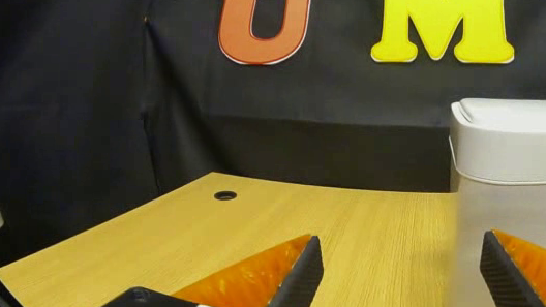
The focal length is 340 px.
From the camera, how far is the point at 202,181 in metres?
0.889

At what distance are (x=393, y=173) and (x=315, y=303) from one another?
1.470ft

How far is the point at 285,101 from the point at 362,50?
235mm

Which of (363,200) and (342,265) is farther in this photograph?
(363,200)

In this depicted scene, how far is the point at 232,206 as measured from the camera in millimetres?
729

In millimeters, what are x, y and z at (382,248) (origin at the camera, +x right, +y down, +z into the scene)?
(166, 184, 510)

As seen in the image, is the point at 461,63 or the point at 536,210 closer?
the point at 536,210

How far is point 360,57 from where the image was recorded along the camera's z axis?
28.21 inches

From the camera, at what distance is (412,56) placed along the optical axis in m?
0.663

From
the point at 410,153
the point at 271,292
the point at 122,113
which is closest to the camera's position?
the point at 271,292

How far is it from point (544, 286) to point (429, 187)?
68.8cm

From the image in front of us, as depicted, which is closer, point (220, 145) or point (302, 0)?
point (302, 0)

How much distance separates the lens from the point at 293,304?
0.114 m

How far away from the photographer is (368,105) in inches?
28.59

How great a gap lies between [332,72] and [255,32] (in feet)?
0.806

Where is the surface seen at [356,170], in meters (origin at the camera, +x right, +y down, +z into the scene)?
(0.196, 0.046, 0.771)

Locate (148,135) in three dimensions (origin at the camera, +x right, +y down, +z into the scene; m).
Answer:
(-0.398, -0.044, 0.990)

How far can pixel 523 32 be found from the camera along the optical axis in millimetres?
523

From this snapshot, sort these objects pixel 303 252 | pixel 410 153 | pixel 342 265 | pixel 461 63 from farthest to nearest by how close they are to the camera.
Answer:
pixel 410 153
pixel 461 63
pixel 342 265
pixel 303 252

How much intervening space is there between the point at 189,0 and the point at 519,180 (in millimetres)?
966

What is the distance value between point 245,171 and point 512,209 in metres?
0.753

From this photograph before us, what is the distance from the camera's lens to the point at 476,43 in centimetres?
58.6

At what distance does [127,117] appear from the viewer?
927 millimetres
